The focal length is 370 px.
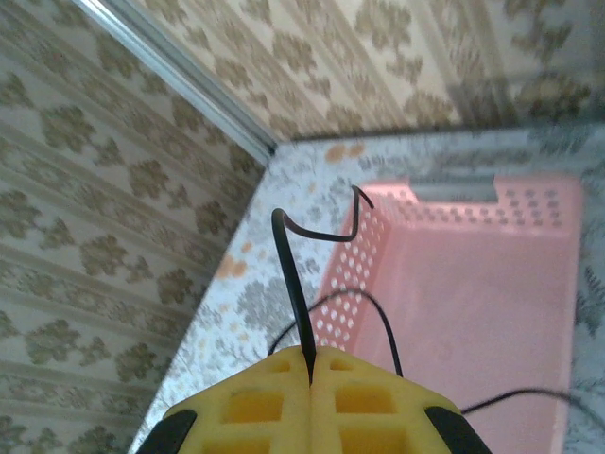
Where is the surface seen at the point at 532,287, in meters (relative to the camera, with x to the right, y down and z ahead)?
(0.206, 0.055, 0.331)

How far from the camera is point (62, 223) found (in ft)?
1.737

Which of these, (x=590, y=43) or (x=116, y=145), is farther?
(x=116, y=145)

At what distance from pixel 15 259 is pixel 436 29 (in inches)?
23.41

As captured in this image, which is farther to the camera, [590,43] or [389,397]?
[590,43]

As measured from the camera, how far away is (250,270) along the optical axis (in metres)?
0.586

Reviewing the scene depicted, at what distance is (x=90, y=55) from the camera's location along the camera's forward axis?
1.732ft

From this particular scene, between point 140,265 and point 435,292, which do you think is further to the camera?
point 140,265

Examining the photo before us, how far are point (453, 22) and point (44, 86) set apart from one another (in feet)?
1.698

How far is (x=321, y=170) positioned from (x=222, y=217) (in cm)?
23.8

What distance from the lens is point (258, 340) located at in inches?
19.97

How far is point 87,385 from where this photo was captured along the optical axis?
0.577 meters

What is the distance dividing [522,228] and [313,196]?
30.2 cm

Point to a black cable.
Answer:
[290, 274]

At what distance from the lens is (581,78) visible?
359mm

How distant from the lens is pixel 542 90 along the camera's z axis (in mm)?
388

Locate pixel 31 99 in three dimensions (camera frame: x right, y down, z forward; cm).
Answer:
(-36.5, -16.9, 48.7)

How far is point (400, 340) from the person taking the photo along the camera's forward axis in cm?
38.3
